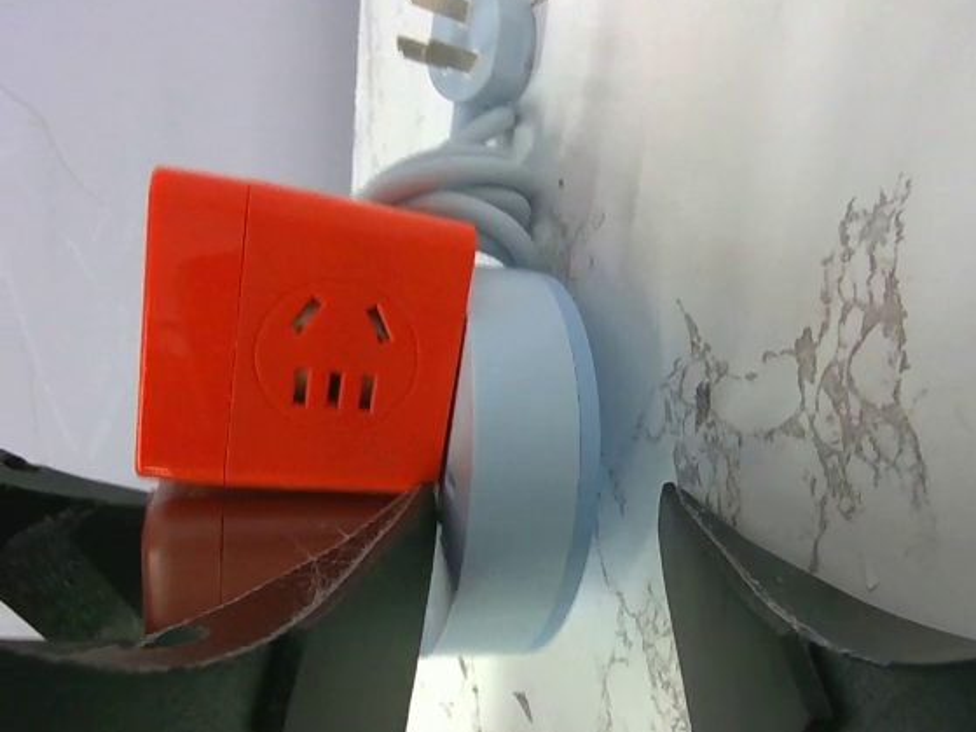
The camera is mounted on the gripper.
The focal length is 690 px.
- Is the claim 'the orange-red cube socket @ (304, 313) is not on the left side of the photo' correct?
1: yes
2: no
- 2
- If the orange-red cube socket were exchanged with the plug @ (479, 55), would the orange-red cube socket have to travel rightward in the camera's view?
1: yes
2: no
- 1
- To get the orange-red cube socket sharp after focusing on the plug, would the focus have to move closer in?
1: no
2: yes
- 2
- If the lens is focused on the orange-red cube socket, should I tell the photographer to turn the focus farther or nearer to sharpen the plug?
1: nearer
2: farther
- 2
